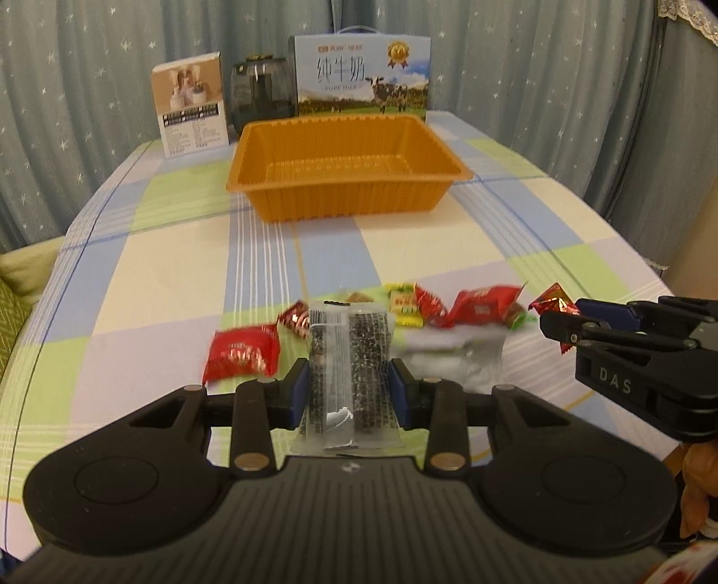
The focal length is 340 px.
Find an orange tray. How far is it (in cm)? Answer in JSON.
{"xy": [322, 165], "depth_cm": 48.8}
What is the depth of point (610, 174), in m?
1.058
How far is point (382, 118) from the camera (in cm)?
47.5
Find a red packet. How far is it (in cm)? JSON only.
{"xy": [247, 349], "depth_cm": 22.2}
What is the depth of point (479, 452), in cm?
19.2
